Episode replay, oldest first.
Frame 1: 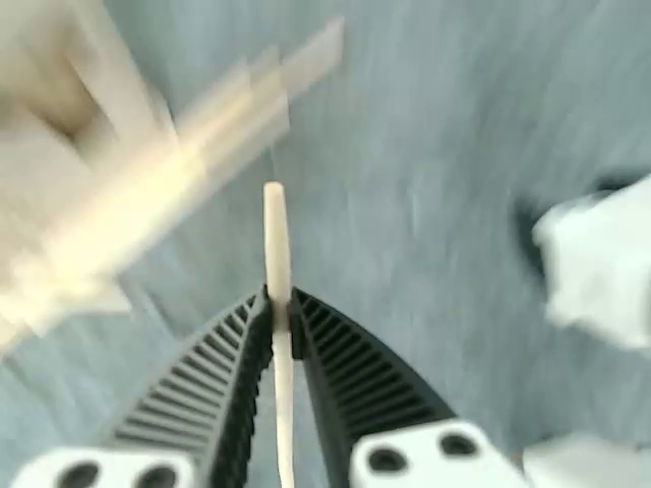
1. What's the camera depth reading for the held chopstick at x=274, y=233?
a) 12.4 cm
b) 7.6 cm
a
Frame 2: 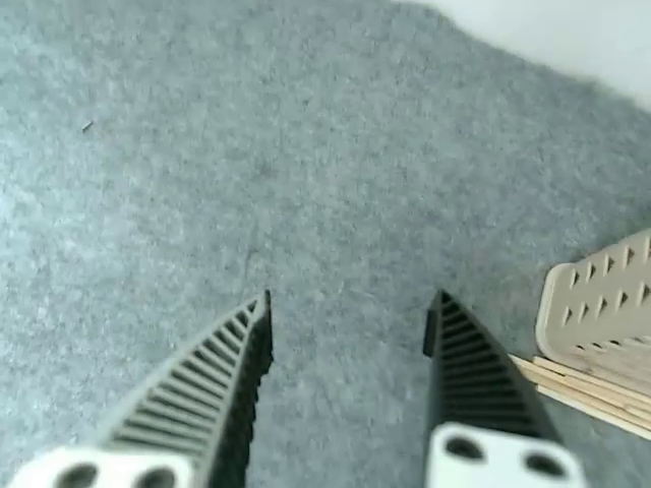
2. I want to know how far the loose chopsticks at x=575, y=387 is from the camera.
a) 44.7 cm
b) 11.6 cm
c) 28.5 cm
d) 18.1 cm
c
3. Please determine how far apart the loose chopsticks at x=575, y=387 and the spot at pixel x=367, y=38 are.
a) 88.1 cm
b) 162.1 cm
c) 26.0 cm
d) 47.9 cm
c
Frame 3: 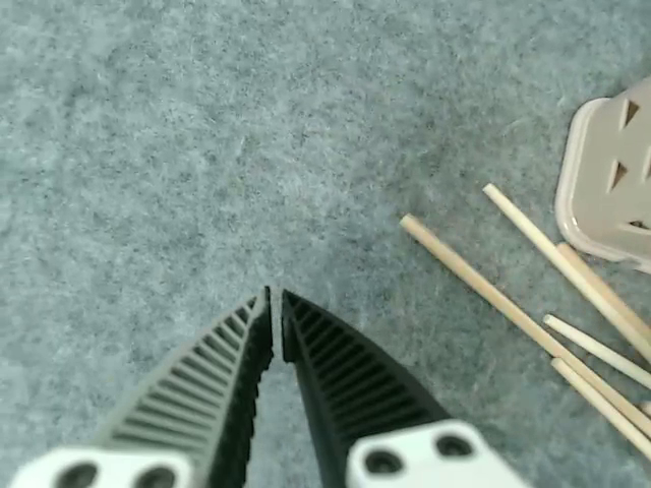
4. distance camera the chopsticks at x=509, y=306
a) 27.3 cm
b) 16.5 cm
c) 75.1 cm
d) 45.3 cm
b
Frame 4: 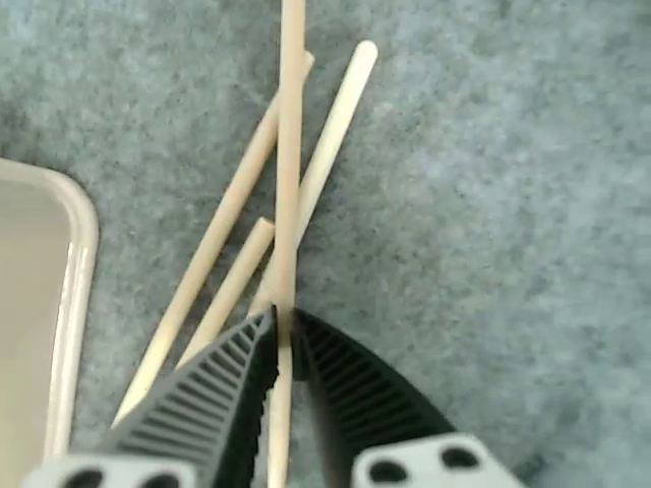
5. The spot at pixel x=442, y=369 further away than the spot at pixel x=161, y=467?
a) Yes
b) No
a
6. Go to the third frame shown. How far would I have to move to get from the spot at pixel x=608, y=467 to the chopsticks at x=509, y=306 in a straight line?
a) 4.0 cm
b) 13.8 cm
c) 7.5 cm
c
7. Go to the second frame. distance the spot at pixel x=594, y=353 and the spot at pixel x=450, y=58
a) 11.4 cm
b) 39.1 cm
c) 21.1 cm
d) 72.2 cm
c
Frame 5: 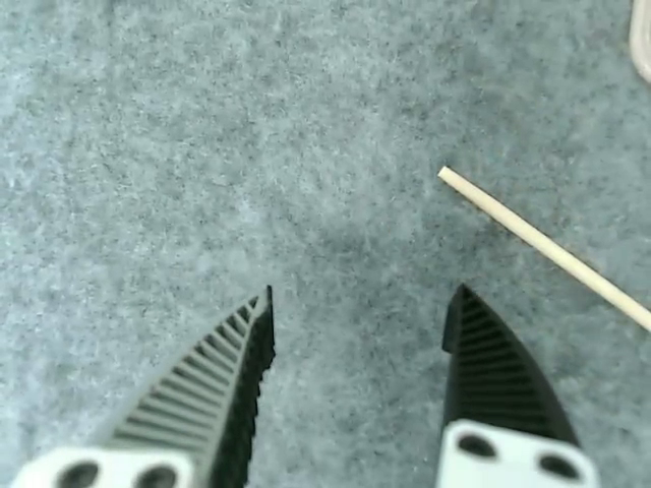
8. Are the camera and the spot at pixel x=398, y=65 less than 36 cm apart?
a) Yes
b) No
a
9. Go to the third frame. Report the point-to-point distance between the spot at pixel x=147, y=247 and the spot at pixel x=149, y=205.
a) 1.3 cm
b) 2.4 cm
a
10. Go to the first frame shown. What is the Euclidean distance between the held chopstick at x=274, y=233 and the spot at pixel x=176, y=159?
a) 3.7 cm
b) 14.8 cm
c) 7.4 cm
b
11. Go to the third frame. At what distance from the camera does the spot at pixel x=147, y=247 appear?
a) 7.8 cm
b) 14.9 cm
b
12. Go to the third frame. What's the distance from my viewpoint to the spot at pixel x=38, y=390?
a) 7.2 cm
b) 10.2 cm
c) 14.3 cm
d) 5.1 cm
c
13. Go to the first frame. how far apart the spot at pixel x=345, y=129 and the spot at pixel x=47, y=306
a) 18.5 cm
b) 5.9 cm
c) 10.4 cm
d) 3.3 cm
a
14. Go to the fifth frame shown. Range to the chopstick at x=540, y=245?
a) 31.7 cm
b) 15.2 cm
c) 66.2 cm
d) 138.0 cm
b
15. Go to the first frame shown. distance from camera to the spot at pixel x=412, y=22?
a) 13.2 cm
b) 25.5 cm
b
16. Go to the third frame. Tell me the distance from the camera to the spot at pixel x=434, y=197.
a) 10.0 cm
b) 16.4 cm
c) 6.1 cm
b
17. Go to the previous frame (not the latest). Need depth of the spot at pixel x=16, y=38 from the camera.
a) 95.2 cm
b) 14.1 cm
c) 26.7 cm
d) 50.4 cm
b
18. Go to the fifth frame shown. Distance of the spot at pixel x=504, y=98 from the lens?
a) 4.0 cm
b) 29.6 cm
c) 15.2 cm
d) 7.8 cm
c
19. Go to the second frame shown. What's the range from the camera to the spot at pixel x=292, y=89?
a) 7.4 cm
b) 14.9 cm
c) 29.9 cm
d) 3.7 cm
c
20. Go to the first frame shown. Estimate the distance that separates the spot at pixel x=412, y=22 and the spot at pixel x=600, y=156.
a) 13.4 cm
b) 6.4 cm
a
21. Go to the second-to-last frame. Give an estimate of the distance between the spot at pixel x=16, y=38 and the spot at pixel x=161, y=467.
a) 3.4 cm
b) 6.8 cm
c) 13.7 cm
c
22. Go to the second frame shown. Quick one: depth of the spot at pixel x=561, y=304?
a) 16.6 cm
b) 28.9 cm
b
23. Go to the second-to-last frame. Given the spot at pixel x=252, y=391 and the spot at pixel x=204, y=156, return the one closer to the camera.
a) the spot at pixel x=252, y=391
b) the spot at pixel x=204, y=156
a
